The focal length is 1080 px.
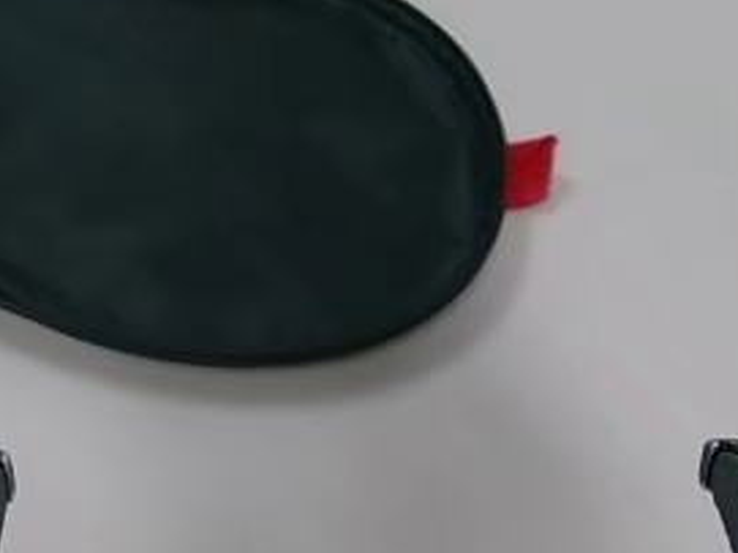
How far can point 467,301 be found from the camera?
278mm

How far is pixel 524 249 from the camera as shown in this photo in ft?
0.96

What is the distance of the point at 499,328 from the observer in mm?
277

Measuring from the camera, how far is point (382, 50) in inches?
11.98

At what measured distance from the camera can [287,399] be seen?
25.1cm

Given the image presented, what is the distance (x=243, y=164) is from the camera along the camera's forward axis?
0.27 m

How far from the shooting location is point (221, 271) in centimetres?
25.2

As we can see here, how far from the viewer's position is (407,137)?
0.29m

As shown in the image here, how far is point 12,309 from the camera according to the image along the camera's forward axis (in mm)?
236
